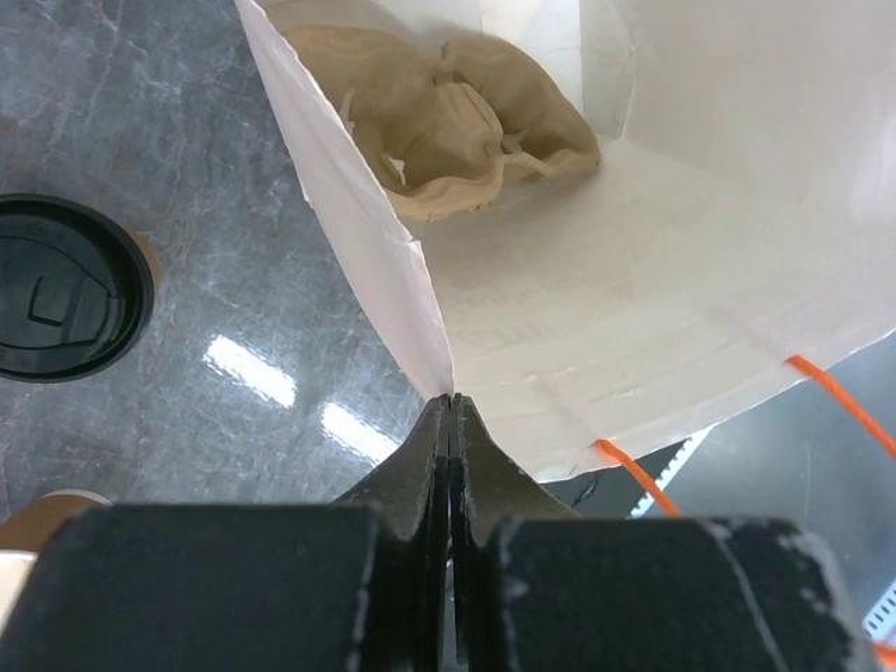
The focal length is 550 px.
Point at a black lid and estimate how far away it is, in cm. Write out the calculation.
Position in the image: (76, 279)
Edges: (76, 377), (77, 205)
Apparent size = √((77 − 76)² + (377 − 205)²) = 172 px
Actual size ≈ 8.0 cm
Distance from the camera = focal length × actual size / apparent size = 550 × 8.0 / 172 = 25.6 cm
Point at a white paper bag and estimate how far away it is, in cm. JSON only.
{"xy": [630, 304], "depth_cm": 23.9}
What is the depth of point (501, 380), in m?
0.215
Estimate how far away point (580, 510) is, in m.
0.467
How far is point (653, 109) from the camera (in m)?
0.324
